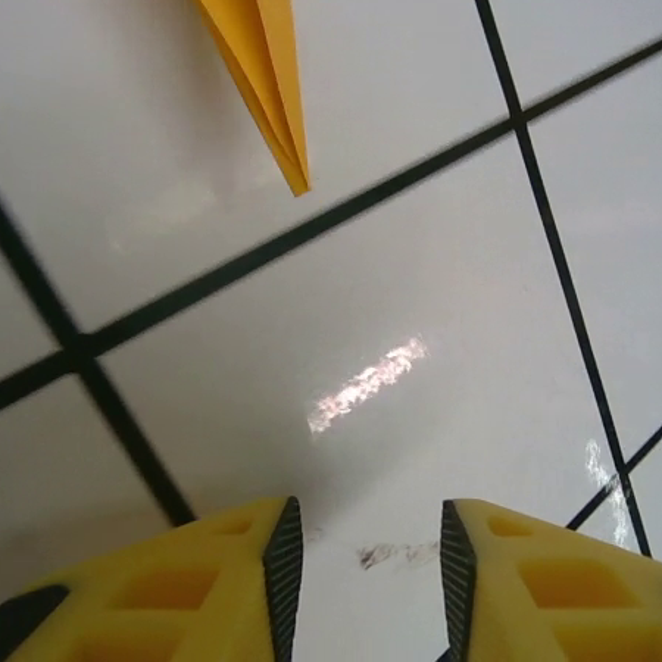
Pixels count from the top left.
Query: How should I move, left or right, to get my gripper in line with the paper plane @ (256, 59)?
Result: left
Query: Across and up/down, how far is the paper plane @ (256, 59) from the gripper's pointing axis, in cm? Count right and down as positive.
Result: -1.6, -6.8
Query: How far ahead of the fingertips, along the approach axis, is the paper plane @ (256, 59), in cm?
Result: 1.4
